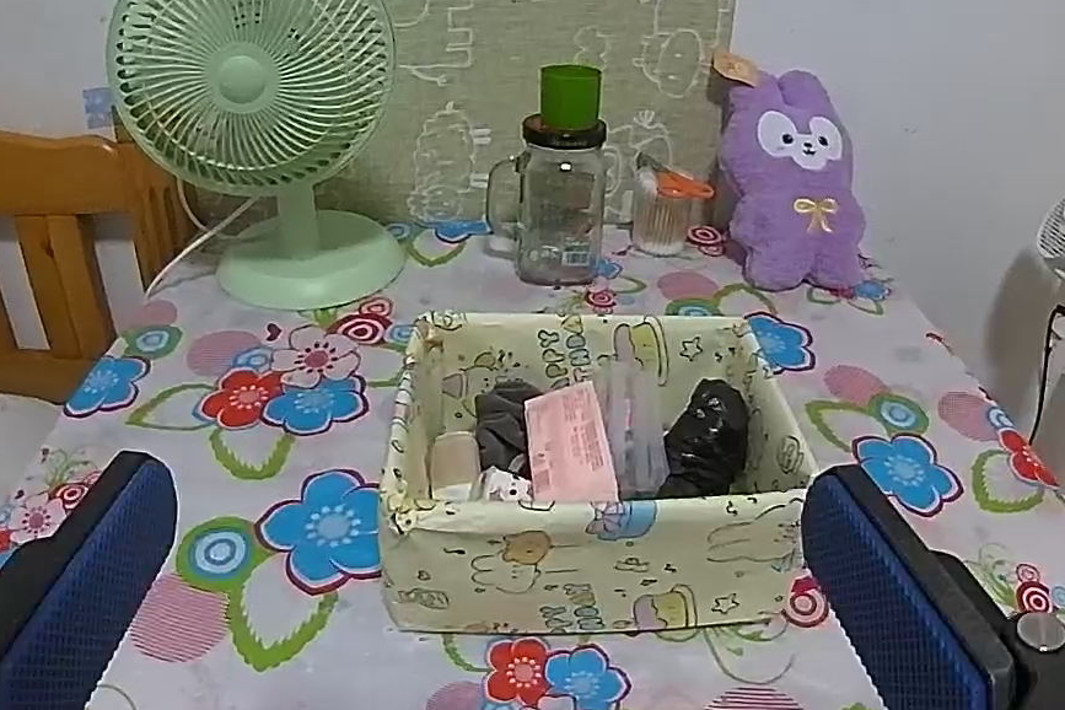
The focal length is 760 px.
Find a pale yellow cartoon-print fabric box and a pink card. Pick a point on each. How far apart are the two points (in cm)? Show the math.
Pale yellow cartoon-print fabric box: pixel (473, 563), depth ≈ 30.2 cm
Pink card: pixel (569, 446), depth ≈ 35.9 cm
Gap across the image ≈ 5.9 cm
Depth gap = 35.9 - 30.2 = 5.7 cm
Total distance = √(gap across the image² + depth gap²) = √(5.9² + 5.7²) = 8.2 cm
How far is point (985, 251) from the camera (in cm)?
82.1
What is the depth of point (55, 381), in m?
0.844
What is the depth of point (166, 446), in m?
0.455
